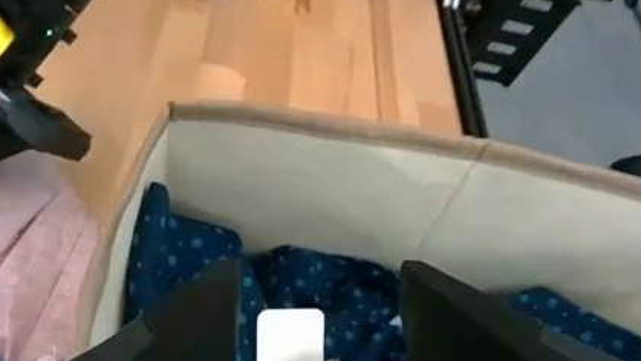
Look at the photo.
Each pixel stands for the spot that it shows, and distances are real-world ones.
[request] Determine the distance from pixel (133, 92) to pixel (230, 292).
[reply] Around 42.4 cm.
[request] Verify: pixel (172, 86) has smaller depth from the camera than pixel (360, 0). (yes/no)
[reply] Yes.
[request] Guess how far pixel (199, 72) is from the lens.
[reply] Estimated at 50.7 cm.
